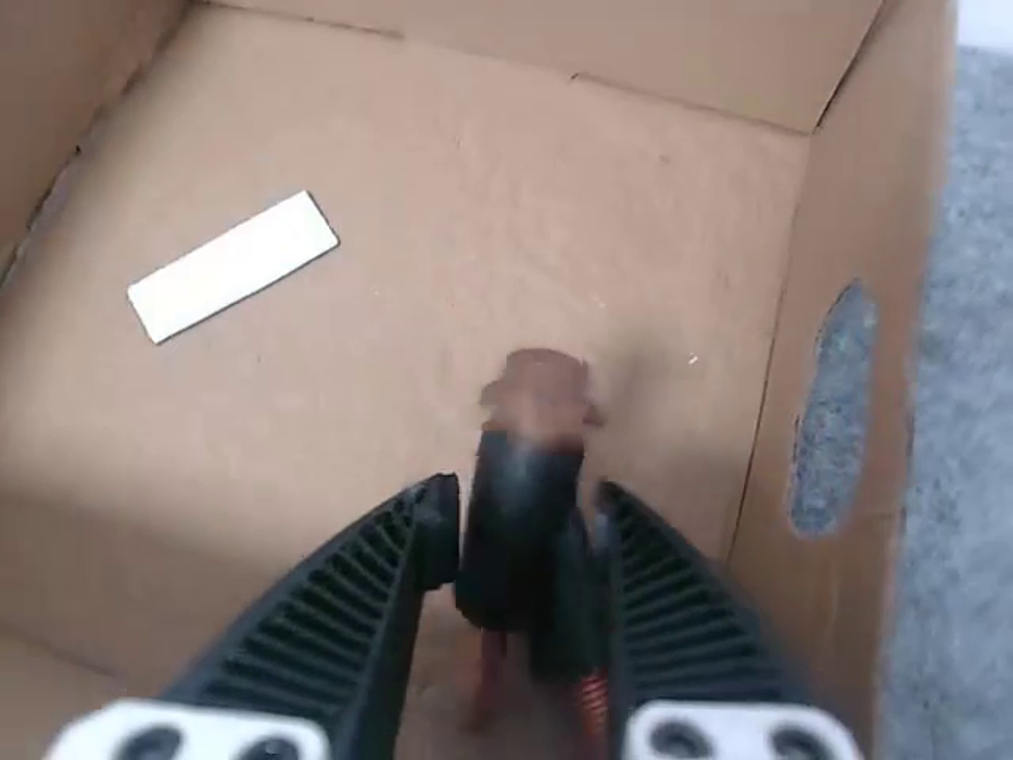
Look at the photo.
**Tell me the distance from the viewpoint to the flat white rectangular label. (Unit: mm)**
181 mm

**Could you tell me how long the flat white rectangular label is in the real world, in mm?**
52 mm

